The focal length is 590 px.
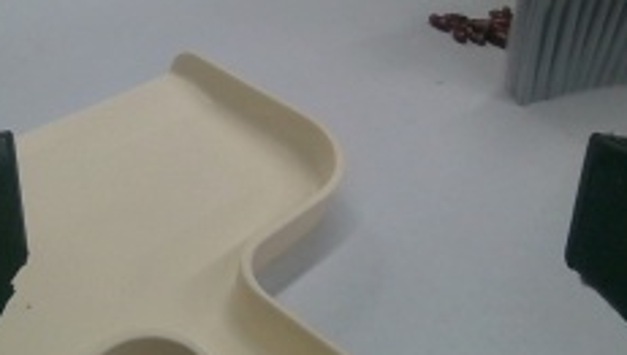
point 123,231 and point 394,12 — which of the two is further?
point 394,12

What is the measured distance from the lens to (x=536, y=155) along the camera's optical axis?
0.257 metres

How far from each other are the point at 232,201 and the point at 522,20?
0.532 feet

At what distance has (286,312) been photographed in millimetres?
147

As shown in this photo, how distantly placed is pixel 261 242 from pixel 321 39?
0.571 ft

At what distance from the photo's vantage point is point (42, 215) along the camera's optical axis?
0.178m

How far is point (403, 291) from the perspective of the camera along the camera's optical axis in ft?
0.606

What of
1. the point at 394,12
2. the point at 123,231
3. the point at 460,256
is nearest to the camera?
the point at 123,231

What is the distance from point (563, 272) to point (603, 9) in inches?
5.54

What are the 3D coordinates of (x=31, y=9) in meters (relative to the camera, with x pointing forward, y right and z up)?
(0.284, -0.145, 0.087)

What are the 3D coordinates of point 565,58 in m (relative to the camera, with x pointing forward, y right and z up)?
(0.290, 0.116, 0.056)

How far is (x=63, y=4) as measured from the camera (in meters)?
0.295

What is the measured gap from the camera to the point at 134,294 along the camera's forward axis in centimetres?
16.3

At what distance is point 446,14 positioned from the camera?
352 mm

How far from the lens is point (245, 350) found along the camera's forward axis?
15.6 centimetres

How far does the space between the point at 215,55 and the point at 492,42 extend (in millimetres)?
159

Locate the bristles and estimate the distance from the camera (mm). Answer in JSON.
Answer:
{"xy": [622, 17], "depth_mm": 290}

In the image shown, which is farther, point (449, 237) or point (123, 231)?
point (449, 237)
